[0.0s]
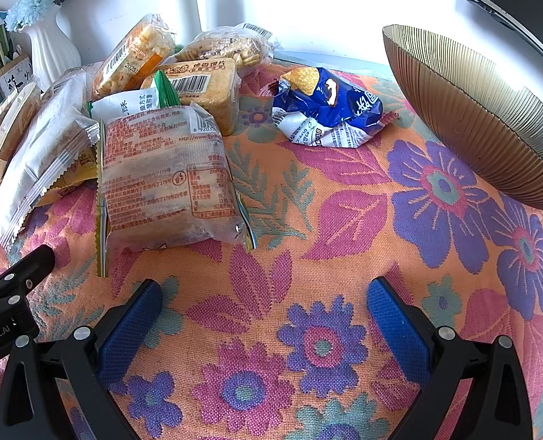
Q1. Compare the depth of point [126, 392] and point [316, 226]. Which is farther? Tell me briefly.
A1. Probably point [316, 226].

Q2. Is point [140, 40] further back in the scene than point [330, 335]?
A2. yes

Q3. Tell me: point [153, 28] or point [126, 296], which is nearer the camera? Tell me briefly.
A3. Point [126, 296], it seems.

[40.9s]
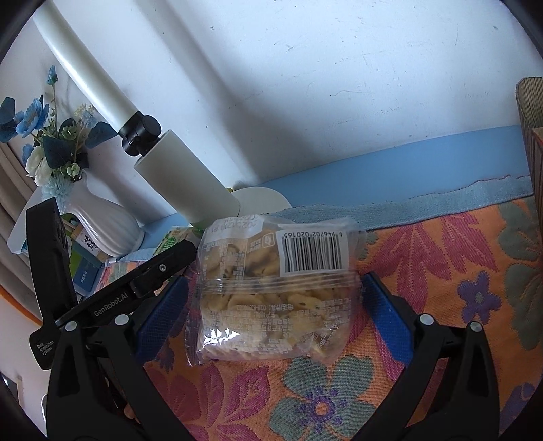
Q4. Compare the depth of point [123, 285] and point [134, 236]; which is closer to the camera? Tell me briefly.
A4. Going with point [123, 285].

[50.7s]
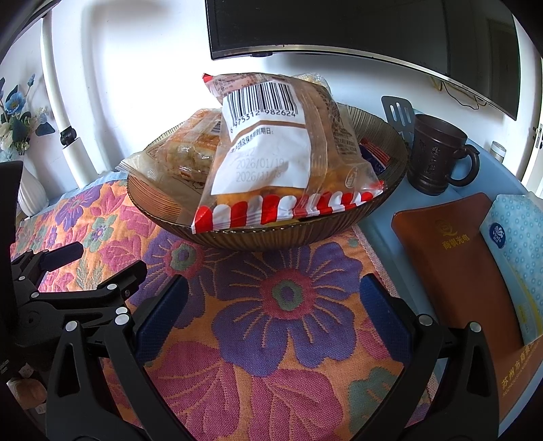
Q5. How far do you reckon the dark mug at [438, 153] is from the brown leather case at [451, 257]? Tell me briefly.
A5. Close to 12.0cm.

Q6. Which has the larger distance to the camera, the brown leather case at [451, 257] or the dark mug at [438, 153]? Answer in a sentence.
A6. It would be the dark mug.

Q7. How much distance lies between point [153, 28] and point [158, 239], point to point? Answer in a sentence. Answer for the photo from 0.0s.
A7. The distance is about 13.3cm.

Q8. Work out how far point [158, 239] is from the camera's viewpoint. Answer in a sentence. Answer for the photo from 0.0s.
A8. Its depth is about 9.4cm.

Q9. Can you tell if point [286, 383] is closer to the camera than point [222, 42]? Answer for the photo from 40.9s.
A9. yes

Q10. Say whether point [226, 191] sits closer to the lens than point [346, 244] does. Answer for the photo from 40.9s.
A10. no

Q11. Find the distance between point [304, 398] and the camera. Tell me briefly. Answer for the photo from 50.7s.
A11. 9.0cm or so.

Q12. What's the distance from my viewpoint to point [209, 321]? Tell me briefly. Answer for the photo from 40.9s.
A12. About 9.0cm.

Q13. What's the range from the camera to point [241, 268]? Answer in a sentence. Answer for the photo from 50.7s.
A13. I'd estimate 16.2cm.

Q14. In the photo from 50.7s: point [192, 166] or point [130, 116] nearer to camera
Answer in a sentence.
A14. Point [192, 166] is closer to the camera.

